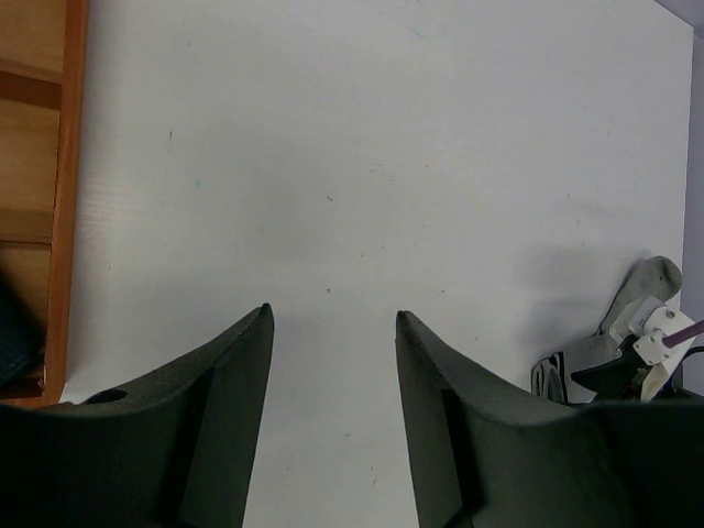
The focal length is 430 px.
Is the spot at pixel <330, 375> or the spot at pixel <487, 196> the nearer one?
spot at pixel <330, 375>

Is the spot at pixel <169, 470> or the spot at pixel <94, 64> the nearer one?
spot at pixel <169, 470>

Tell me the distance from the camera to the spot at pixel <448, 18>. Answer in cm.
41.0

The spot at pixel <606, 395> — depth in cm?
41.3

Camera-to-spot at pixel <398, 457> range in cm?
39.5

Say how far the spot at pixel <94, 64> is from the spot at pixel <448, 18>. Answer in cm.
31.3

